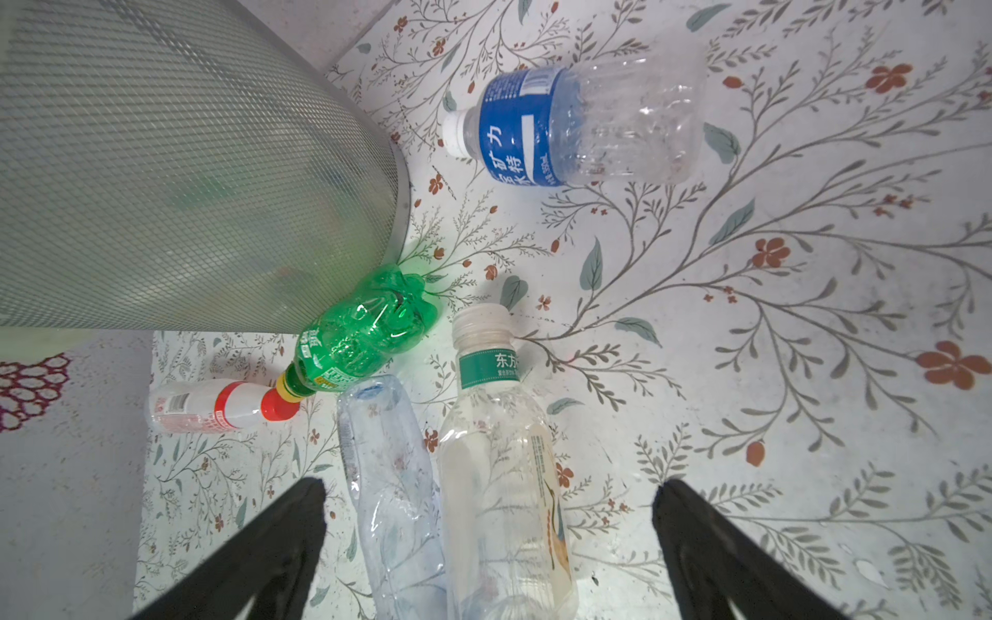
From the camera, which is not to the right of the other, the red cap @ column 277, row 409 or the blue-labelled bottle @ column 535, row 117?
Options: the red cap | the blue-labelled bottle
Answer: the red cap
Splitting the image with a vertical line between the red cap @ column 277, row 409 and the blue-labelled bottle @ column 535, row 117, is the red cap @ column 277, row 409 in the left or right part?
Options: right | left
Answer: left
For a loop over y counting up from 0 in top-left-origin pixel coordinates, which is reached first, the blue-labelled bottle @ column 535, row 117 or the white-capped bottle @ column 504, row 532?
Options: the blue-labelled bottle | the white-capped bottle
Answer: the blue-labelled bottle
